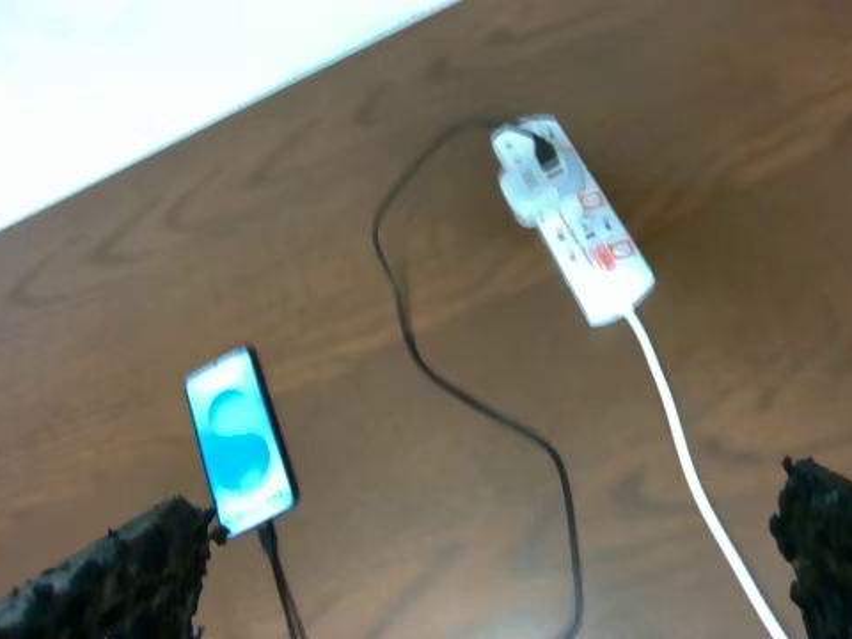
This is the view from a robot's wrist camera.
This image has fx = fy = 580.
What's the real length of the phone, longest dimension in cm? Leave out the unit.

15.9

